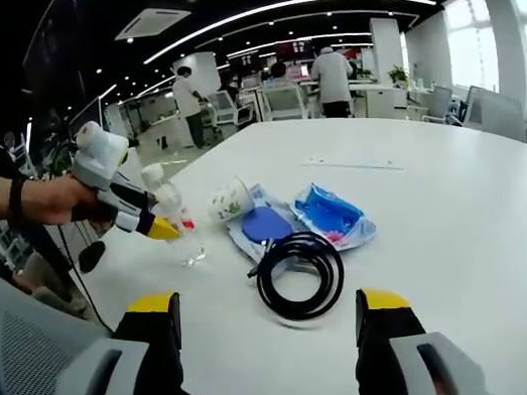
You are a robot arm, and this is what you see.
Looking at the cup located at (233, 202), how wide is it? (in inches) Just the number.
2.3

What is the true length of the cup located at (233, 202), not its size in pixels? (in inches) Just the number.
3.4

How far is the cup located at (233, 202) from where the picture was taken? (in inches) Just the number.
15.0

